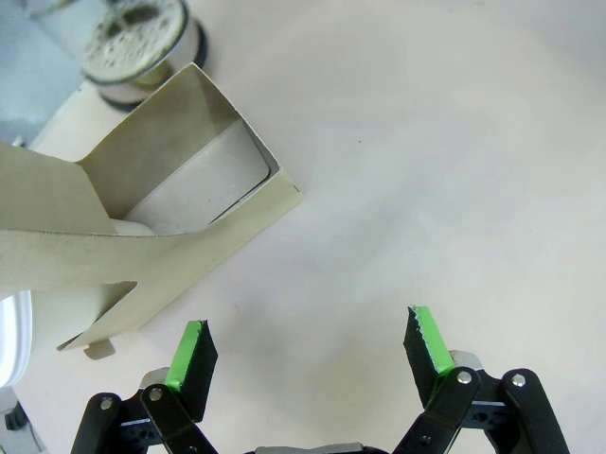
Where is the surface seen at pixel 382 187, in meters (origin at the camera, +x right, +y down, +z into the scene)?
(0.057, -0.032, 0.239)

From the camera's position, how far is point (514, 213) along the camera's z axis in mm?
224

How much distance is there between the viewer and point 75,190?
145 mm

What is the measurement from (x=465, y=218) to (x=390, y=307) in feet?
0.276

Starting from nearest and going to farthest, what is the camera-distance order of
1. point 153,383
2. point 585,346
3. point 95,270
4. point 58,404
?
point 153,383, point 95,270, point 585,346, point 58,404

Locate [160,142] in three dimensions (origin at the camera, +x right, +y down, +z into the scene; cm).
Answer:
(-9.4, -6.0, 21.0)

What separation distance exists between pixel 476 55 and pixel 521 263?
0.173 meters

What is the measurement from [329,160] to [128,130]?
13.9 centimetres

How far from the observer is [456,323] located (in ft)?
0.738

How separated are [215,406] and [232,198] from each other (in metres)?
0.166

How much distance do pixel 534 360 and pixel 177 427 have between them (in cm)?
26.0

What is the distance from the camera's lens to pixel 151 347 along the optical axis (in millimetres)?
254

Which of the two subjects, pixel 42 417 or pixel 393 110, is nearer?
pixel 393 110

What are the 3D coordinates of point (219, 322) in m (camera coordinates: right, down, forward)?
(-0.063, 0.068, 0.248)

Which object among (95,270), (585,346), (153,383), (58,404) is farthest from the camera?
(58,404)

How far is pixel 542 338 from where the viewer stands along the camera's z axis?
214 mm

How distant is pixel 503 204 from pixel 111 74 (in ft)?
0.993

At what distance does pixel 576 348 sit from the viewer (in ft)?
0.681

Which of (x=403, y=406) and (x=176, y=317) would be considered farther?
(x=176, y=317)

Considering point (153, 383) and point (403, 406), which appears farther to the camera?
point (403, 406)

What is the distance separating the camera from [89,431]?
7.0 cm

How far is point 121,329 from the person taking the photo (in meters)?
0.231

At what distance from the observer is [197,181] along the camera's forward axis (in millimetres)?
258
